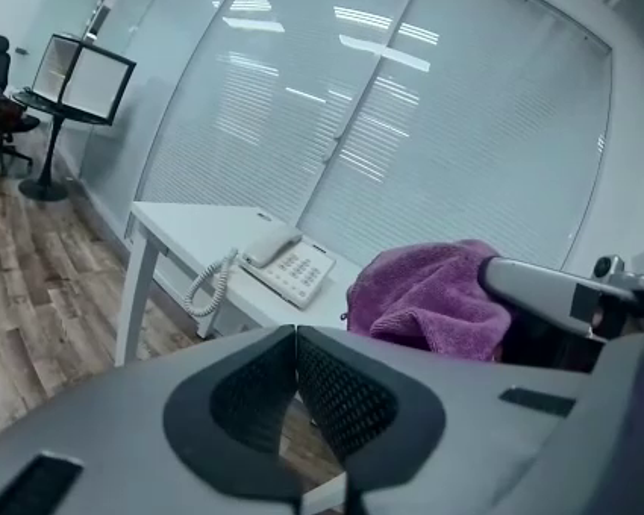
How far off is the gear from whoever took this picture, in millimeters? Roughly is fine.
No gear visible
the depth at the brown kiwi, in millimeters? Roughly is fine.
Brown kiwi not visible
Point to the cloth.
x=431, y=297
